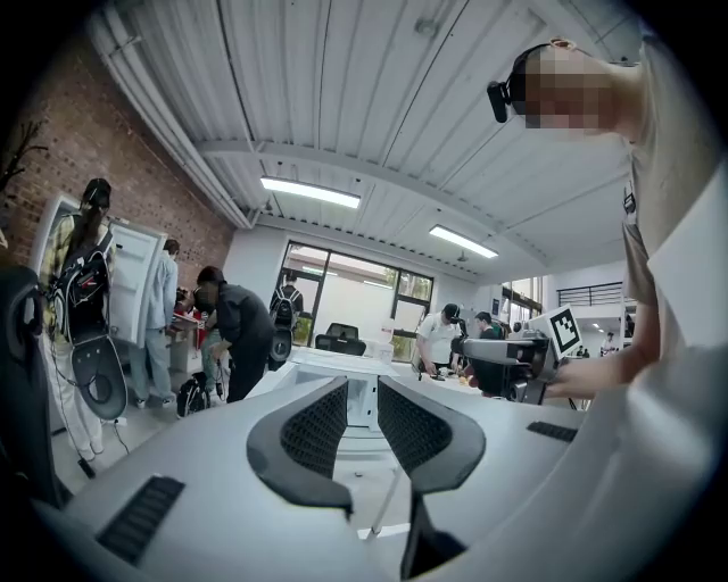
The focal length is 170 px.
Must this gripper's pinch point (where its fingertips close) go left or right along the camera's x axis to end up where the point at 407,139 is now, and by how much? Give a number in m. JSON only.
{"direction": "right", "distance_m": 0.412}

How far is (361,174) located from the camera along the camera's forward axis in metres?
1.662

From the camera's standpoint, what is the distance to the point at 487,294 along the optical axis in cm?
432.5

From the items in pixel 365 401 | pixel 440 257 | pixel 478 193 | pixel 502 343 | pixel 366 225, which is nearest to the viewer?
pixel 502 343

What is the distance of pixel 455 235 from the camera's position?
2120mm

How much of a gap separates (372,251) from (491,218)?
2436 millimetres

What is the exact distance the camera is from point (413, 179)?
5.826 ft

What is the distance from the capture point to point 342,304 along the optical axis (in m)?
3.815

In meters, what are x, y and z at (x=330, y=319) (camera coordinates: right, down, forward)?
(-0.747, 0.606, 3.725)

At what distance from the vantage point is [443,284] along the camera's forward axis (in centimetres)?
410.3

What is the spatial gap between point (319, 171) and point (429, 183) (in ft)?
4.592

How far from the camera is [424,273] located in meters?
4.131

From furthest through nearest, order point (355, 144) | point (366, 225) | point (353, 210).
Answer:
1. point (366, 225)
2. point (353, 210)
3. point (355, 144)

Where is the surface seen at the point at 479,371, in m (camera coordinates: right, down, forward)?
(0.180, 0.123, 0.225)

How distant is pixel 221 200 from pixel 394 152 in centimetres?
261.8

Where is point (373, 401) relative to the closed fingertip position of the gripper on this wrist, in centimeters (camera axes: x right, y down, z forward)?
(3.1, 39.9, 53.0)

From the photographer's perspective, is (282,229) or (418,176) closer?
(418,176)

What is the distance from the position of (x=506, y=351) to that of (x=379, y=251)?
3.634 meters

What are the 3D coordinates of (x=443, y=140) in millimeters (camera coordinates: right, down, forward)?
(740, -1436, 1214)

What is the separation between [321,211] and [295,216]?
693 millimetres

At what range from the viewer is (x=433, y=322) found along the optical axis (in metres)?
1.948

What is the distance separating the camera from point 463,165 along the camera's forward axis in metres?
1.410

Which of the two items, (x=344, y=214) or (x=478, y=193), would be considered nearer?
(x=478, y=193)

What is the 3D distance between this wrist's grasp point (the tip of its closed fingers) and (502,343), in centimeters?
18.6

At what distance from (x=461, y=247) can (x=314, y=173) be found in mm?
2905

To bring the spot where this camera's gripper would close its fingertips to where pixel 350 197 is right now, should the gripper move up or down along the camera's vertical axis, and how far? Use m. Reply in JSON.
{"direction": "up", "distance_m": 1.169}
